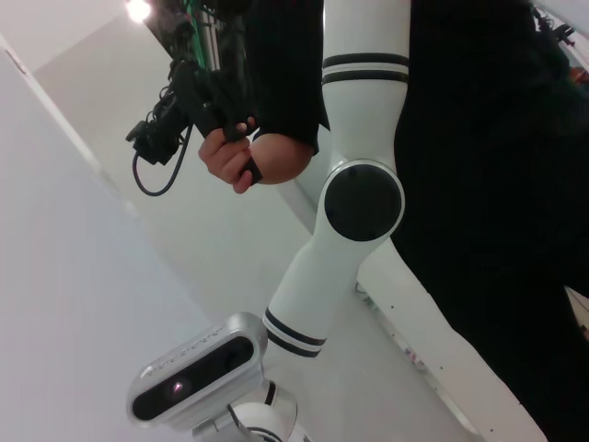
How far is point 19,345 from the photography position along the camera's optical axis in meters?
0.696

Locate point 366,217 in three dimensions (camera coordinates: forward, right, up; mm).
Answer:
(370, 52, 4)

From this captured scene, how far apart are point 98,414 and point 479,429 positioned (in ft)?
5.152

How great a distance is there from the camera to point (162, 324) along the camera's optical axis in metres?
0.714

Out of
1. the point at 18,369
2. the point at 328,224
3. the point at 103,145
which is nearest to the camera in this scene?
the point at 328,224

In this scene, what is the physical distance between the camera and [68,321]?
704mm

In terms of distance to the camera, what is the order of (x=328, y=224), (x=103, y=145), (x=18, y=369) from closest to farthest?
1. (x=328, y=224)
2. (x=18, y=369)
3. (x=103, y=145)

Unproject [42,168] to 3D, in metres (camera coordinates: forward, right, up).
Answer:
(0.725, -0.315, 0.070)

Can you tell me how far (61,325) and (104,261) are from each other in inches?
3.65

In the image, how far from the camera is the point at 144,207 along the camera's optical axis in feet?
6.030

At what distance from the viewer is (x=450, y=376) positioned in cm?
192.0

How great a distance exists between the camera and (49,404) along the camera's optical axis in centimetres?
69.2

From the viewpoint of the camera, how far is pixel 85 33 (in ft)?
6.221

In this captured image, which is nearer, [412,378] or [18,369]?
[18,369]

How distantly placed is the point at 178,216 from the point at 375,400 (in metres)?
0.916

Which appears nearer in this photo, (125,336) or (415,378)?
(125,336)

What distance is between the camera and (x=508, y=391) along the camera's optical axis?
6.159ft

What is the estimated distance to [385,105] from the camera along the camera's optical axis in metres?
0.377

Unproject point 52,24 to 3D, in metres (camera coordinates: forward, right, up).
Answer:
(1.873, -0.779, 0.660)

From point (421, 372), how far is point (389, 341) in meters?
0.153

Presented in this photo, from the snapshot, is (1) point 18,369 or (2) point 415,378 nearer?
(1) point 18,369

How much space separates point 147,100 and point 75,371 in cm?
136.7

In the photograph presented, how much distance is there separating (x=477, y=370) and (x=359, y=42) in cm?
174.0
